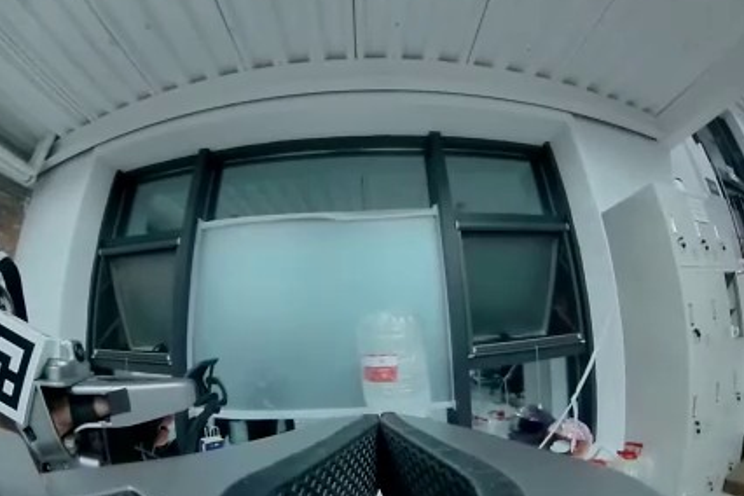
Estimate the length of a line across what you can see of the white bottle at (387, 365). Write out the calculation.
Real size ~ 22.9 cm
Edge pixels: (362, 368), (425, 362)
Size in the image = sqrt((425 - 362)**2 + (368 - 362)**2) = 63 px
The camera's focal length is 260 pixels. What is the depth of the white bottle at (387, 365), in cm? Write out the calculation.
Depth = focal length * real size / size in the image = 260 * 22.9 / 63 = 94.5 cm
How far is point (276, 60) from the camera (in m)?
1.28
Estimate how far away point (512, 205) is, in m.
1.84
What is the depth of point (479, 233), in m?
1.60
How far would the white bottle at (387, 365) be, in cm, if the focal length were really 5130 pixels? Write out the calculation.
Depth = focal length * real size / size in the image = 5130 * 22.9 / 63 = 1864.7 cm
